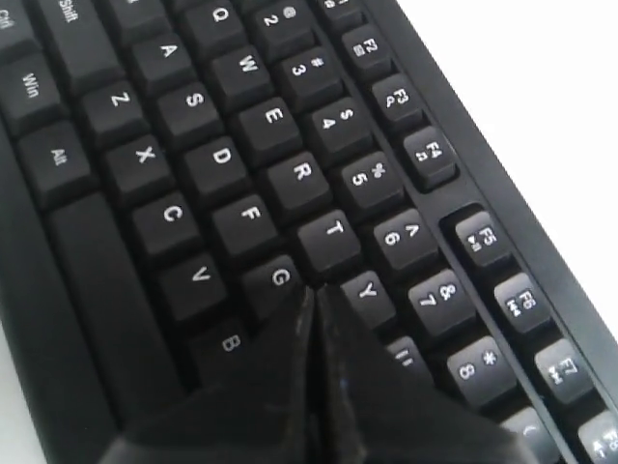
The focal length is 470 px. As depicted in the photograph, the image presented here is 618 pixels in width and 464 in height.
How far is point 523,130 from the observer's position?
0.168m

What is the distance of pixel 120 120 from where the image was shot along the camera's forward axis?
5.32 inches

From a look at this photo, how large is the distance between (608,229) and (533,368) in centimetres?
6.6

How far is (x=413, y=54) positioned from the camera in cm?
14.8

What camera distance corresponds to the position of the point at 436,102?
144 mm

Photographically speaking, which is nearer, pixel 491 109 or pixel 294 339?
pixel 294 339

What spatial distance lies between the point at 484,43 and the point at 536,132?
0.038 metres

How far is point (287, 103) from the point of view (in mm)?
141

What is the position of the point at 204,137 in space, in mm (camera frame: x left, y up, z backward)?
(30, 22, -136)

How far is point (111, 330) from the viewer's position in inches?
4.74

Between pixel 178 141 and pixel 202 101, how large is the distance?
0.014 metres

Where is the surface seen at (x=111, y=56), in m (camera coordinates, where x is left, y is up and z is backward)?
(0.057, 0.046, -0.140)

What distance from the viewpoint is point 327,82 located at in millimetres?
141

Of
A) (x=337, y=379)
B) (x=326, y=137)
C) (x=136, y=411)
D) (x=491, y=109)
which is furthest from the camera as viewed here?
(x=491, y=109)

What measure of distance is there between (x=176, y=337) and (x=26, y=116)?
0.249 ft

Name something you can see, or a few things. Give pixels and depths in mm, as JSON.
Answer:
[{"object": "keyboard", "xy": [223, 164], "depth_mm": 133}]

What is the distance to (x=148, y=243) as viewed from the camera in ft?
0.413

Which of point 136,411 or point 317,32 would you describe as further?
point 317,32
